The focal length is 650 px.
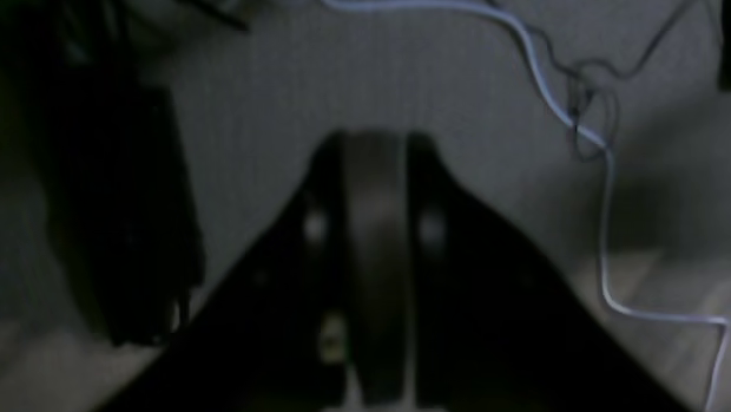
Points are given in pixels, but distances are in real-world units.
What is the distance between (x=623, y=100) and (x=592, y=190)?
0.06 m

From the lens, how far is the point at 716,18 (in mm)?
364

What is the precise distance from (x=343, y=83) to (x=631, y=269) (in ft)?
0.74

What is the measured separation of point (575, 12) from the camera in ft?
1.13

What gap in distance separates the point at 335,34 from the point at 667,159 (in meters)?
0.22

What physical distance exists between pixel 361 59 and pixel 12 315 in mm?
206

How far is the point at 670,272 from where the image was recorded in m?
0.42

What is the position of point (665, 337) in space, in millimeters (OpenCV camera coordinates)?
(211, 92, 439)

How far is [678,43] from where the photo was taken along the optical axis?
1.193 feet

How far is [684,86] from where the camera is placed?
0.37 metres

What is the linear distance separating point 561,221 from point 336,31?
0.18 metres

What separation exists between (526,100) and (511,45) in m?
0.03

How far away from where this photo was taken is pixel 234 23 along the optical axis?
0.31 m

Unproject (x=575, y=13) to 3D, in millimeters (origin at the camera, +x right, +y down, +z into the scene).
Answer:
(113, -103, 344)

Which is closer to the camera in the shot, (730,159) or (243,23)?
(243,23)

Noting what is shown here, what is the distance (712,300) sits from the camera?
436 mm

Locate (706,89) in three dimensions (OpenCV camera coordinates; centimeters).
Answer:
(20.4, -7.0, 37.8)

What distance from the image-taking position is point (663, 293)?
16.69 inches

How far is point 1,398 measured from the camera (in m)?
0.32

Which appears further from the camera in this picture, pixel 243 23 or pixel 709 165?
pixel 709 165
